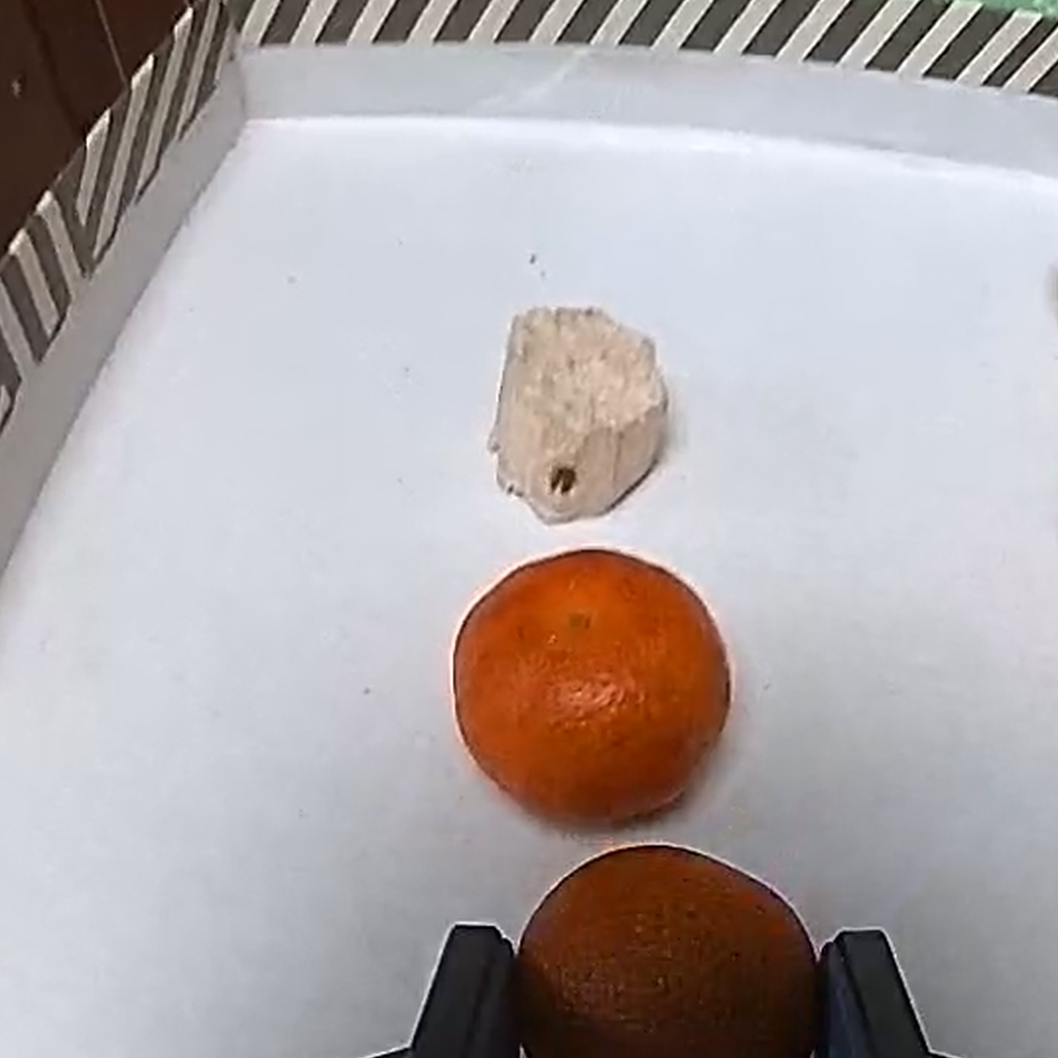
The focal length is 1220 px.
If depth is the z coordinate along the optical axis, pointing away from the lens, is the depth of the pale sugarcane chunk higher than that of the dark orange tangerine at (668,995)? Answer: yes
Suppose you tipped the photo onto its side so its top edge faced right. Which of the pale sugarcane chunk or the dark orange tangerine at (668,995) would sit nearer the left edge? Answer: the dark orange tangerine
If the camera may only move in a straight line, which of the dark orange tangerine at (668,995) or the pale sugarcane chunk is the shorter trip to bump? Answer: the dark orange tangerine
